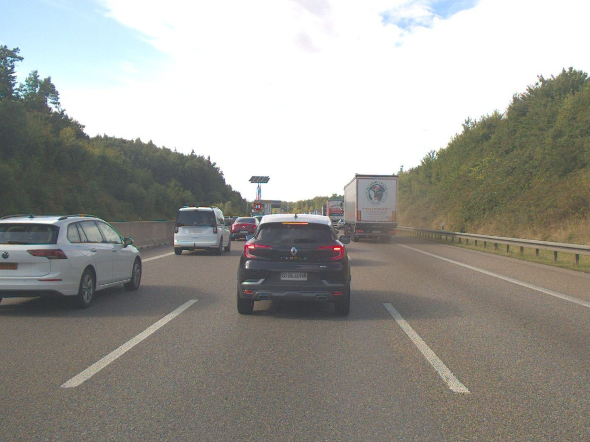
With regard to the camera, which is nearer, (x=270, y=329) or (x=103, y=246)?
(x=270, y=329)

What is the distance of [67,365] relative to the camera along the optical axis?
6629 millimetres

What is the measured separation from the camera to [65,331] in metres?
8.81

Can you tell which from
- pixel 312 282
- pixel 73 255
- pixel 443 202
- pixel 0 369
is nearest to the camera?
pixel 0 369

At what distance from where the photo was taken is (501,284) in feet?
49.5

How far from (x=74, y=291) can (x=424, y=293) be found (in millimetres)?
6857

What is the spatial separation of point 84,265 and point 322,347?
184 inches

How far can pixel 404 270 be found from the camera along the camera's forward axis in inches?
749

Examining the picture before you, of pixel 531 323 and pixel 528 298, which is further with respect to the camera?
pixel 528 298

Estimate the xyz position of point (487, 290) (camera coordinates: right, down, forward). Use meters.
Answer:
(4.19, 1.44, 13.79)

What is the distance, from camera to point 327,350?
24.6ft

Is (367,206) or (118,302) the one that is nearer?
(118,302)

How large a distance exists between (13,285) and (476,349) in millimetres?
6647

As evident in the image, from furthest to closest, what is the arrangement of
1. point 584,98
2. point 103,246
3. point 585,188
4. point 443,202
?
1. point 443,202
2. point 584,98
3. point 585,188
4. point 103,246

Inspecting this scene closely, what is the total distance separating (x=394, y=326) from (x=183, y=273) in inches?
370

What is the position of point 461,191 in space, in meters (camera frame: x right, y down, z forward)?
(16.62, -2.83, 63.17)

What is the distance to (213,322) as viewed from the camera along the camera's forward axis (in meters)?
9.44

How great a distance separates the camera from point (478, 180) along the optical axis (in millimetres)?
61430

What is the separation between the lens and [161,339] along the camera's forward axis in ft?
26.4

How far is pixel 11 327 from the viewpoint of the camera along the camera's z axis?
9025 mm

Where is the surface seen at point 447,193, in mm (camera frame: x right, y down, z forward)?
(16339, -2798, 67808)

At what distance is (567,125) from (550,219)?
16642mm

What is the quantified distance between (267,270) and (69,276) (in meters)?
3.07
